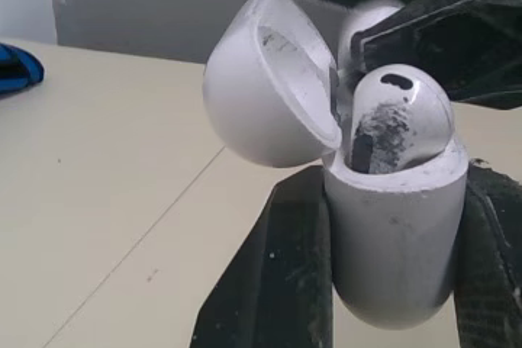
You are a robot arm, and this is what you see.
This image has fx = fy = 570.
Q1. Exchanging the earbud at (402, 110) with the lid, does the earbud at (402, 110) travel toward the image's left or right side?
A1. Left

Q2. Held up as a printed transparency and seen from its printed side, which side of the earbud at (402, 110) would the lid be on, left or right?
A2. Left

